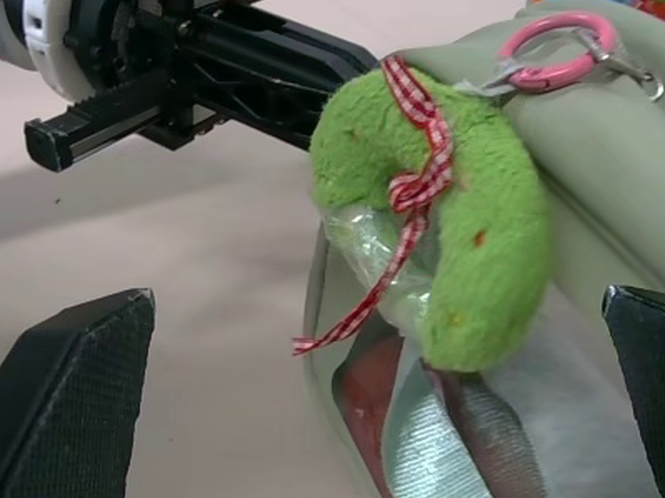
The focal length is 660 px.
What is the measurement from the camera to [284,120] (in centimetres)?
19.7

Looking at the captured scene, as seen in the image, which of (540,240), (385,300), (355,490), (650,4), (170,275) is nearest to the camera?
(540,240)

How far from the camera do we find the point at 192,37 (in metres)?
0.192

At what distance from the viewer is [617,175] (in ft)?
0.405

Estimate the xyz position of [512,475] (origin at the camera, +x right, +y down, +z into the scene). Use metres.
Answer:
(0.050, 0.063, 0.184)

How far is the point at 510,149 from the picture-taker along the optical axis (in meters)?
0.134

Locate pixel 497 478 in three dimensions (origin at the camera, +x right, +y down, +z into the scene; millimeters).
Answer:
(46, 64, 184)

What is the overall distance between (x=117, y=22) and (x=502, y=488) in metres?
0.173

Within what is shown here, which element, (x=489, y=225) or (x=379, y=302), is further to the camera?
(x=379, y=302)

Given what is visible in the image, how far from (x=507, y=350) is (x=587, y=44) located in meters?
0.069

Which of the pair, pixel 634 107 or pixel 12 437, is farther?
pixel 634 107

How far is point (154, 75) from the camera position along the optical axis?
0.643 ft

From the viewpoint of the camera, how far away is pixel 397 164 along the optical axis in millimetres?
155

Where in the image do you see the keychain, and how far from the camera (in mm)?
(450, 225), 138 mm

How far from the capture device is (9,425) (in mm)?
62

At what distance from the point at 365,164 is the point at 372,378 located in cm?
9.5

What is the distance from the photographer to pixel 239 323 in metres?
0.297
